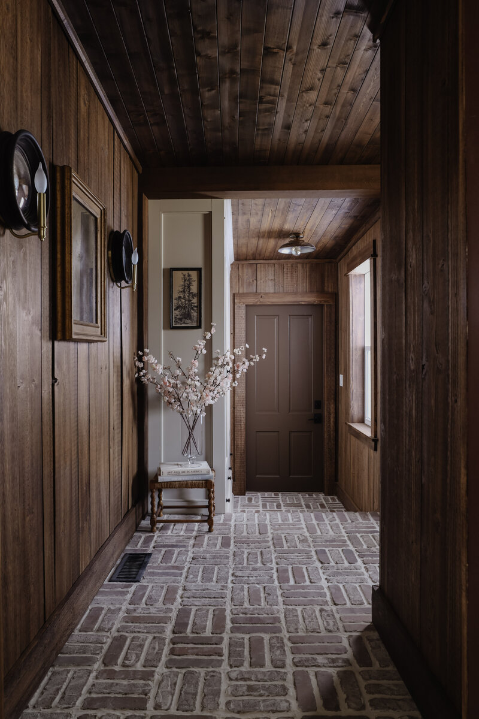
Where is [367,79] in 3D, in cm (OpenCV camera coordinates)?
(64, -139, 238)

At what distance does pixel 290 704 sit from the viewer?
5.20ft

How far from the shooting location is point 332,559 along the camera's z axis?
2719 mm

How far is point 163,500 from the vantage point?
3543mm

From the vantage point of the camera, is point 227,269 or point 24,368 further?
point 227,269

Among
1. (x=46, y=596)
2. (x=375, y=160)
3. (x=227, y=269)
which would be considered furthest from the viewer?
(x=227, y=269)

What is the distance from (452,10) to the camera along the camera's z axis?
1.32m

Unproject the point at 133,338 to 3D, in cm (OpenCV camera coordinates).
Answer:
(-73, -14, 333)

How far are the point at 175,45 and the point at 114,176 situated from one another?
0.85 metres

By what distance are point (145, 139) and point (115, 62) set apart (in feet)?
2.43

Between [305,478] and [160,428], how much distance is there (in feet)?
9.32

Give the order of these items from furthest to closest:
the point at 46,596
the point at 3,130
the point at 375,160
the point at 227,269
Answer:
the point at 227,269 → the point at 375,160 → the point at 46,596 → the point at 3,130

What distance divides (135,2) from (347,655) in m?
2.66

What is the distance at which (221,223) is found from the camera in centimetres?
357

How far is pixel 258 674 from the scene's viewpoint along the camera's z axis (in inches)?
68.3

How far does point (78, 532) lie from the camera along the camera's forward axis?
84.2 inches

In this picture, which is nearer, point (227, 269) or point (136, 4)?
point (136, 4)

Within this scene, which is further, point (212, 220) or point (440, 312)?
point (212, 220)

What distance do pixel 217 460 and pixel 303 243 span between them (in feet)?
7.35

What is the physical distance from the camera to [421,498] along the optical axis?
5.20ft

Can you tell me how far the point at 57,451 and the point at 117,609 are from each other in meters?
0.85

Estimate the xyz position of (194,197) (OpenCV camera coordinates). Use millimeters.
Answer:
(-326, -1168, 3459)

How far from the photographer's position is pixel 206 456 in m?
3.59
